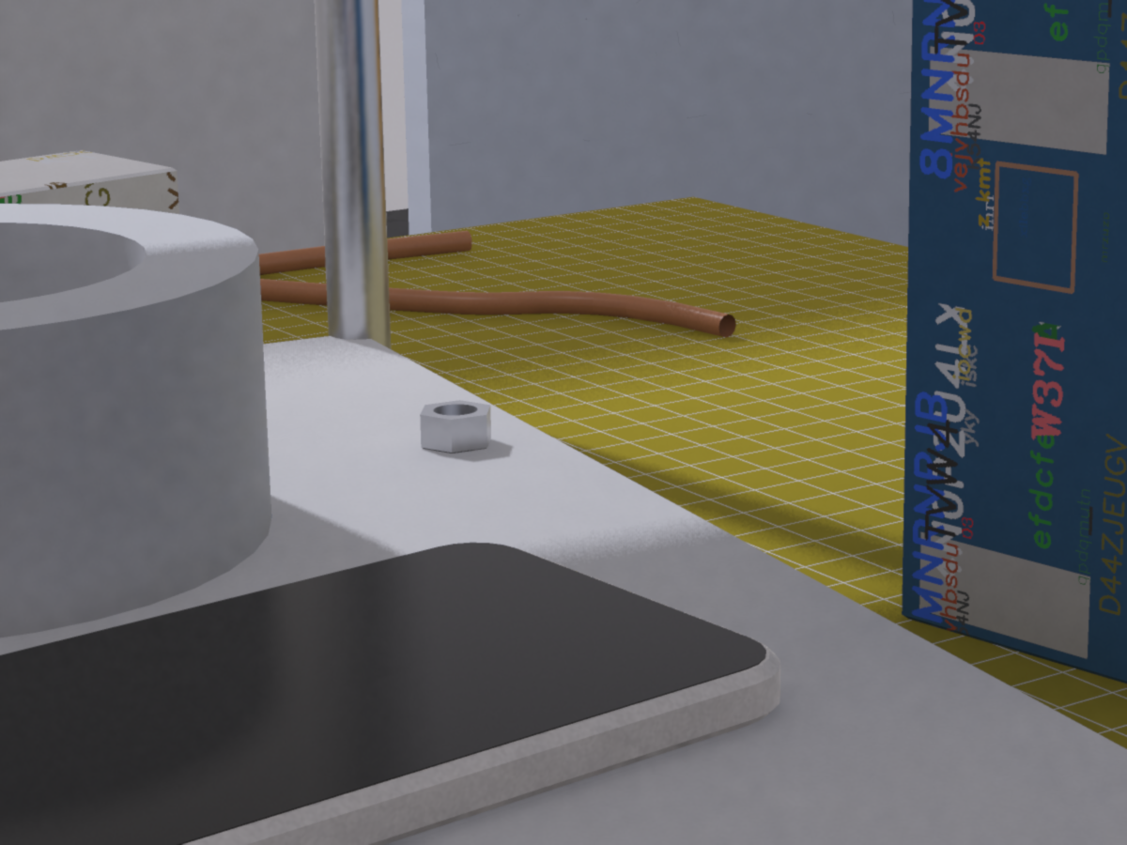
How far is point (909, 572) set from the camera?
1.423 ft

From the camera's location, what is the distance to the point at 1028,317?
40.5 cm

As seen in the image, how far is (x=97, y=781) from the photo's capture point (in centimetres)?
31.8

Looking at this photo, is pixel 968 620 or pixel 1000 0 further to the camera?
pixel 968 620

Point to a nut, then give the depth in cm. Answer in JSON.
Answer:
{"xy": [455, 426], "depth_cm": 48.8}

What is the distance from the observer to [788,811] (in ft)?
1.07

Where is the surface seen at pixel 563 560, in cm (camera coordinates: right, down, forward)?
(0.0, 2.3, 42.6)

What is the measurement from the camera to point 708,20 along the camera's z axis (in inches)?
70.46

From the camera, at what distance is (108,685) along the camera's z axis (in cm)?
35.0

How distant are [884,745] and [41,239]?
199mm

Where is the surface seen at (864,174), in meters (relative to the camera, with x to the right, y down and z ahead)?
(0.222, -0.183, 1.896)

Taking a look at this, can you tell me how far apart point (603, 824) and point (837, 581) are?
14.3 centimetres

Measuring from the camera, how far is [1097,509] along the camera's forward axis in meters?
0.40

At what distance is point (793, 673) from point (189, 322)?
0.365 feet

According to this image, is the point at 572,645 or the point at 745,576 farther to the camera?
the point at 745,576

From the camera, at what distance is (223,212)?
1044 mm

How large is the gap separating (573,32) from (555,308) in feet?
3.57

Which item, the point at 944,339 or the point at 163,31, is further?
the point at 163,31
